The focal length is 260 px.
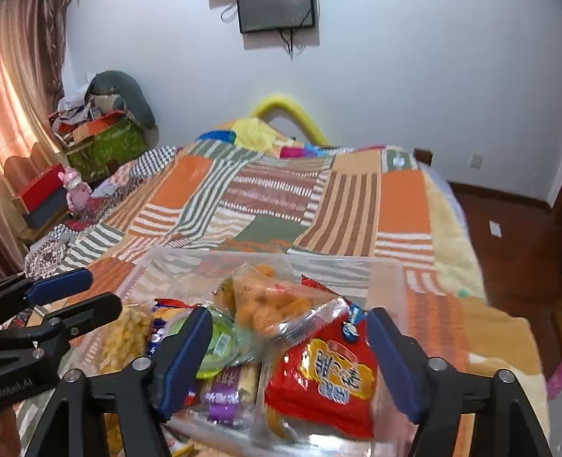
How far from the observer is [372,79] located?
1.16 meters

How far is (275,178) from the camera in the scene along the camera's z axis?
56.1 cm

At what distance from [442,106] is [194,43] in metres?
1.46

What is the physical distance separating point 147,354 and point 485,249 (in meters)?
1.43

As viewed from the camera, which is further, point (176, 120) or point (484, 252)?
point (176, 120)

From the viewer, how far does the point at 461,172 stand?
1.35 meters

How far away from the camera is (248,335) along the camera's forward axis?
0.555ft

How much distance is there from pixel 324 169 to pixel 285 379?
20.53 inches

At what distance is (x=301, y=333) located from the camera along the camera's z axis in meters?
0.16

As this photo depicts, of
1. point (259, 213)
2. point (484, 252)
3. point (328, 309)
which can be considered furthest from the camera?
point (484, 252)

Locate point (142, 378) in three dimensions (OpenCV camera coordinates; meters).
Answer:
(-0.044, 0.046, 0.063)

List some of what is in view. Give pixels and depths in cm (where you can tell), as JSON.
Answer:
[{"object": "clear plastic bin", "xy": [383, 288]}, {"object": "purple-wrapped bar", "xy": [223, 393], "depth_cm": 16.6}, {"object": "patchwork quilt", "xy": [278, 196], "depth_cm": 52.9}, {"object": "red packet", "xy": [329, 384], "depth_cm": 14.3}, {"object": "green-lidded cup", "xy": [220, 339], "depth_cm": 17.4}]

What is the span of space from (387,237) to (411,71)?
1.20 meters

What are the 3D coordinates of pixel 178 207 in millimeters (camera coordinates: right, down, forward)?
(-241, -53, 573)

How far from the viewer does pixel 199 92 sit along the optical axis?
1.38 meters

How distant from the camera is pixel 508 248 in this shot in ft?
3.28

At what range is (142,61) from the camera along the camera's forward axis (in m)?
1.26

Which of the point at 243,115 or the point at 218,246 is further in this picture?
the point at 243,115
